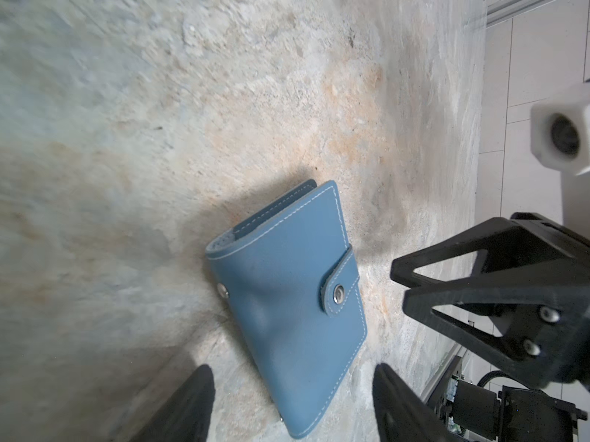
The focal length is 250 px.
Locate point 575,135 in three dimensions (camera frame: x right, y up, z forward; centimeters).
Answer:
(13.1, 3.7, 11.9)

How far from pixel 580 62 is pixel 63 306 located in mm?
906

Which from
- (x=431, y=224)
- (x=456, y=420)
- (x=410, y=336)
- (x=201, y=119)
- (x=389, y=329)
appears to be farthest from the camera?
(x=456, y=420)

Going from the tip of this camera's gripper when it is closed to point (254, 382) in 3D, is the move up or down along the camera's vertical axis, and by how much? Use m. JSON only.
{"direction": "down", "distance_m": 0.017}

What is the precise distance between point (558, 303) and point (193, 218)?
167mm

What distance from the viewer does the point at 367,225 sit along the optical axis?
0.196 meters

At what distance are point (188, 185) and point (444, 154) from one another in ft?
1.289

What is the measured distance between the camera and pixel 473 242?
159 millimetres

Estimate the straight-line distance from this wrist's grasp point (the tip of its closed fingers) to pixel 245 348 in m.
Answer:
0.029

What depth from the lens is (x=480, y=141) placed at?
66.6 centimetres

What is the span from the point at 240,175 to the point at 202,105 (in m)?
0.029

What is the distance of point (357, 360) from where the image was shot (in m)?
0.190

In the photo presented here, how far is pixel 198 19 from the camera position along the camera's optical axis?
3.76 inches

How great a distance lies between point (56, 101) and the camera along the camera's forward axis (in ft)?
0.219

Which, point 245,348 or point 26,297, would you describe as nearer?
point 26,297

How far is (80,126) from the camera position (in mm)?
70

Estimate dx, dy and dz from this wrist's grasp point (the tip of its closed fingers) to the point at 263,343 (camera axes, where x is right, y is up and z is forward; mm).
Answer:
(-11, 9, 8)

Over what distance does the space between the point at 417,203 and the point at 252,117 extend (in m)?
0.240

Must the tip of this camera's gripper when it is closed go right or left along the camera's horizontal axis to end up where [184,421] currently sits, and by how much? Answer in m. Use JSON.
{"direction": "left", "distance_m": 0.029}

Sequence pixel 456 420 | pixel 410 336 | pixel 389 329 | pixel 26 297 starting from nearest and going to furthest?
pixel 26 297 < pixel 389 329 < pixel 410 336 < pixel 456 420

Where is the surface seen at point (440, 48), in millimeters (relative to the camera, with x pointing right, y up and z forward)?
(191, 211, 339)

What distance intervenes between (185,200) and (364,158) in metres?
0.140

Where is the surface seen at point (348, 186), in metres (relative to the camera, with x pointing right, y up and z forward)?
(0.037, 0.021, 0.174)

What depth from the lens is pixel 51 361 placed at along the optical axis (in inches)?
2.53

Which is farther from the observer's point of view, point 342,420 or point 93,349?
point 342,420

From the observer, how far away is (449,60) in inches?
14.70

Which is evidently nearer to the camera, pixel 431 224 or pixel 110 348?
pixel 110 348
